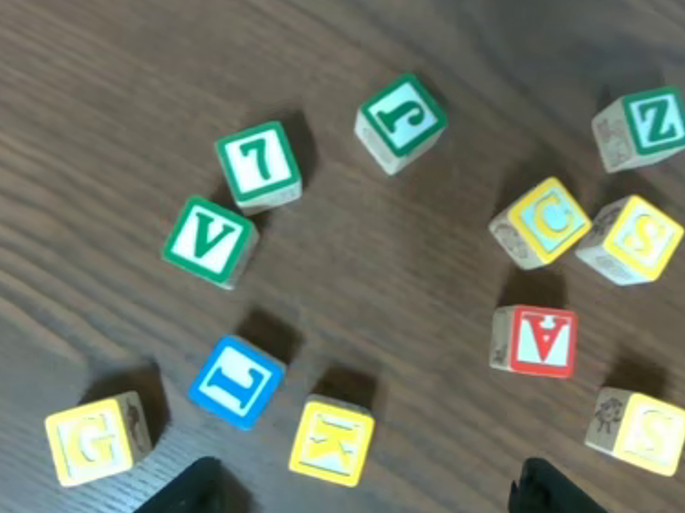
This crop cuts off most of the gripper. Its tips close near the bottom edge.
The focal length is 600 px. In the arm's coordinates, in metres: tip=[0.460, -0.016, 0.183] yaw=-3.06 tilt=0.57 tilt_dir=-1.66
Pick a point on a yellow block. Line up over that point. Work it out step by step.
Yellow block: at (334, 435)
Going straight down, the gripper lands at: (320, 402)
Offset right in the picture ≈ 0.006 m
Offset up in the picture ≈ -0.014 m
Picture right, in the arm's axes = (cos(yaw), sin(yaw)) = (cos(-3.06), sin(-3.06)) = (-0.997, -0.082)
Picture up, in the arm's axes = (-sin(yaw), cos(yaw)) = (0.082, -0.997)
Move = offset right × picture right + offset up × picture up = 0.006 × (-0.997, -0.082) + (-0.014) × (0.082, -0.997) = (-0.007, 0.013) m
New position = tip + move = (0.460, -0.016) + (-0.007, 0.013) = (0.453, -0.003) m
Length of the move = √((-0.007)² + 0.013²) = 0.015 m
Lined up already (within 0.02 m)? 0.015 < 0.02, so yes
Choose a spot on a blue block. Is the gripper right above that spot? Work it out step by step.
Blue block: at (240, 376)
Going straight down, the gripper lands at: (320, 402)
Offset right in the picture ≈ -0.034 m
Offset up in the picture ≈ 0.011 m
Picture right, in the arm's axes = (cos(yaw), sin(yaw)) = (cos(-3.06), sin(-3.06)) = (-0.997, -0.082)
Picture up, in the arm's axes = (-sin(yaw), cos(yaw)) = (0.082, -0.997)
Move = offset right × picture right + offset up × picture up = -0.034 × (-0.997, -0.082) + 0.011 × (0.082, -0.997) = (0.035, -0.008) m
New position = tip + move = (0.460, -0.016) + (0.035, -0.008) = (0.495, -0.024) m
Length of the move = √(0.035² + (-0.008)²) = 0.036 m
Lined up (within 0.02 m)? 0.036 ≥ 0.02, so no
